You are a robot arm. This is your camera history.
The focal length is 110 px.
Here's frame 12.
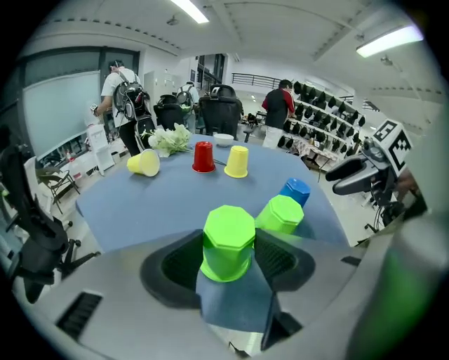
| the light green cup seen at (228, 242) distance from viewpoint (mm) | 77 |
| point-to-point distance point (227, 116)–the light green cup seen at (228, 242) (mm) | 1154 |
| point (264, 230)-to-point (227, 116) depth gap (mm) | 913 |
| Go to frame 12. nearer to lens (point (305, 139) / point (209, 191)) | point (209, 191) |
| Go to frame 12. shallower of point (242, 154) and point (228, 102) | point (242, 154) |
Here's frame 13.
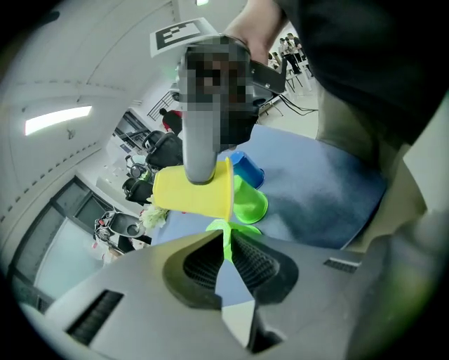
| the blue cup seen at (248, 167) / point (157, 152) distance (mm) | 1140 |
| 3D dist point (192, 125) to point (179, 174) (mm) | 58 |
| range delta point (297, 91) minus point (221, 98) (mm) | 2102 |
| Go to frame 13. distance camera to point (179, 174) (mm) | 106 |
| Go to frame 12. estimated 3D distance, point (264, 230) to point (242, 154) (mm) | 228 |
